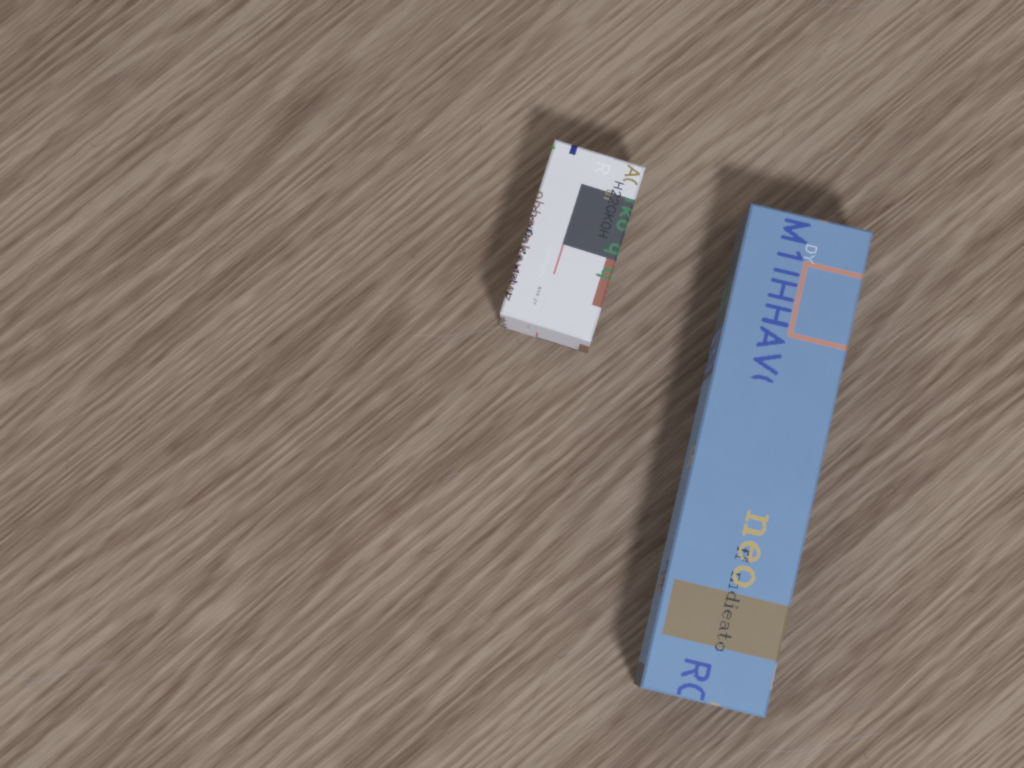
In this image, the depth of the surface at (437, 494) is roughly 72.5 centimeters.
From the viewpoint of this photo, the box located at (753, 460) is 68.8 centimeters away.
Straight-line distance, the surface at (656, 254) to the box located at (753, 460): 9.3 centimeters.
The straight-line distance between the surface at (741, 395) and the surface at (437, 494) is 11.9 centimeters.
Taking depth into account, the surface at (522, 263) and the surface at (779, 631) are 15.7 centimeters apart.
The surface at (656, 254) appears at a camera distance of 73.5 centimeters.
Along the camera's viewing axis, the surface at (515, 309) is 69.8 centimeters out.
